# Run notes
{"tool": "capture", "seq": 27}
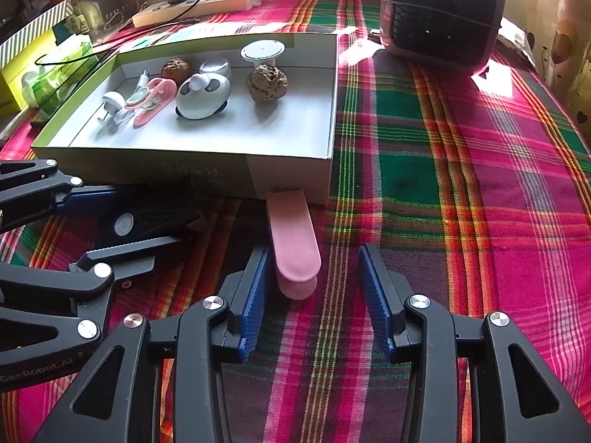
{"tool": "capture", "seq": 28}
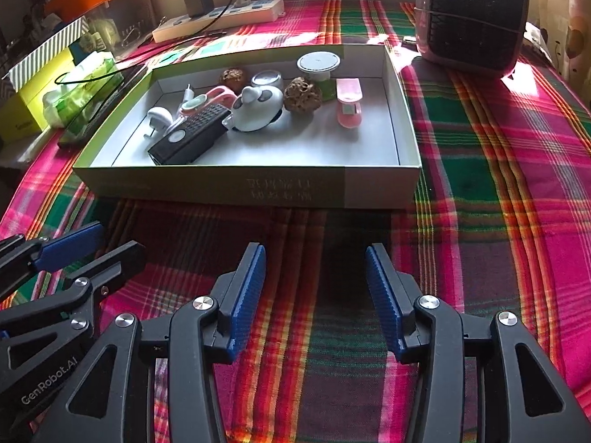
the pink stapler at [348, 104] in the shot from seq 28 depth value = 179 mm.
